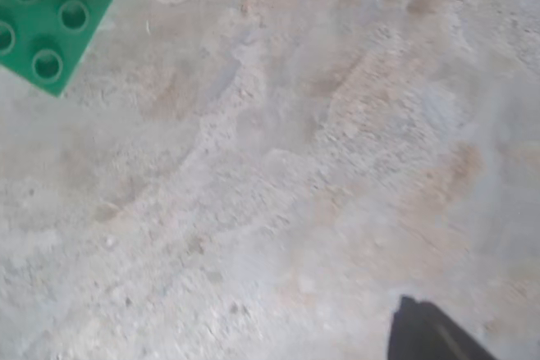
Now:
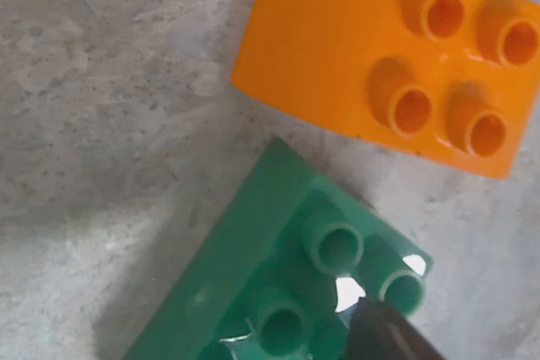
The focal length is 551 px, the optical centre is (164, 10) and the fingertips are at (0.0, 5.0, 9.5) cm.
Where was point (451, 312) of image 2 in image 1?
[285, 52]
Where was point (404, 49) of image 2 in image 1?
out of view
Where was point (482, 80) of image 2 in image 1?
out of view
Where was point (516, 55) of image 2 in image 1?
out of view
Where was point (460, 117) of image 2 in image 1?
out of view
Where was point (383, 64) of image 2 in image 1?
out of view
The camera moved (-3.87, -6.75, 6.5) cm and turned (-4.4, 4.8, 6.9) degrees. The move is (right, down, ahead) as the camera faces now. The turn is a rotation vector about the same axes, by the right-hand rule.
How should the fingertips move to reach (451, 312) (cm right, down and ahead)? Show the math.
Match in image 1: (285, 52)
Lens distortion: small
Corrected for the turn = (285, 52) rotated by (4.4, -4.8, -6.9) degrees = (239, -2)
Shift in y = -2 − 312 = -314 px
Pixels from centre = -2 − 10 = -12 px
Depth = (focal length × move down − pixels from centre × move ahead) ÷ shift = (551 × (-6.75) − (-12) × 6.5) ÷ (-314) = (-3719.25 − (-78)) ÷ (-314) = -3641.25 ÷ (-314) = 11.6 cm
Right of the camera ≈ 6.1 cm
Down from the camera ≈ 6.0 cm
Offset = (right, down, depth) − fingertips = (6.1, 6.0, 11.6) − (0.0, 5.0, 9.5) = (6.1, 1.0, 2.1) cm
Is that point where the fingertips would close? no
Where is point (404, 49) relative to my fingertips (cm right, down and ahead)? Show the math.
Match in image 1: out of view, so can't triangulate
Estimated depth ≈ 9.3 cm
Right of the camera = (x − centre x) × depth ÷ focal length = (404 − 164) × 9.3 ÷ 551 = 4.1 cm
Down from the camera = (y − centre y) × depth ÷ focal length = (49 − 10) × 9.3 ÷ 551 = 0.7 cm
Offset = (right, down, depth) − fingertips = (4.1, 0.7, 9.3) − (0.0, 5.0, 9.5) = (4.1, -4.3, -0.2) cm
Is that point where the fingertips would close? no
